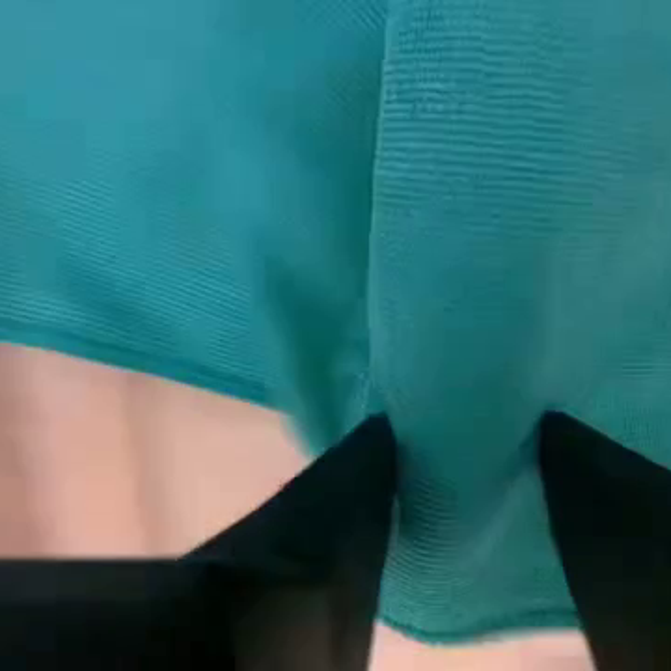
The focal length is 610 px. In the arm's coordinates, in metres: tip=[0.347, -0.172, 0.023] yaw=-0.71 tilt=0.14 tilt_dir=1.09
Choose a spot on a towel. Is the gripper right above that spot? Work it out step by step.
Towel: pixel (459, 420)
Going straight down, the gripper lands at: (474, 446)
Gap right in the image ~ -0.003 m
Gap up in the image ~ 0.008 m
Image right, in the arm's axes = (cos(yaw), sin(yaw)) = (cos(-0.71), sin(-0.71)) = (0.758, -0.652)
Image up, in the arm's axes = (-sin(yaw), cos(yaw)) = (0.652, 0.758)
Move = gap right * image right + gap up * image up = -0.003 * (0.758, -0.652) + 0.008 * (0.652, 0.758) = (0.003, 0.008) m
Target = tip + move = (0.347, -0.172) + (0.003, 0.008) = (0.350, -0.164) m
Distance to move = sqrt(0.003**2 + 0.008**2) = 0.009 m
Lined up (within 0.02 m)? 0.009 < 0.02, so yes
